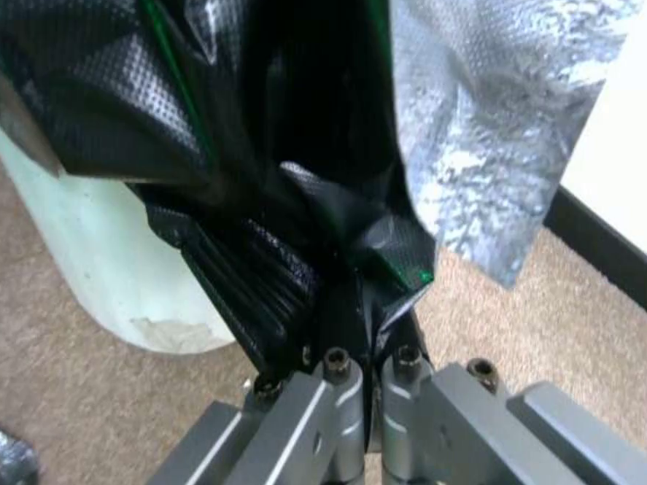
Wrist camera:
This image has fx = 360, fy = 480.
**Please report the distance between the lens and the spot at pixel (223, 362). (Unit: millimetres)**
303 millimetres.

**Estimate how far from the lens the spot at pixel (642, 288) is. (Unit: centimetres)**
About 51.4 centimetres from the camera.

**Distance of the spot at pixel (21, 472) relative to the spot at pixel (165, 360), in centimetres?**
Somewhere around 9.8 centimetres.

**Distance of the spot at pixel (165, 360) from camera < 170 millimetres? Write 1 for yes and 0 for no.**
0

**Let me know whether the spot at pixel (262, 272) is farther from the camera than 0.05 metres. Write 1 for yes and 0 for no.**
1

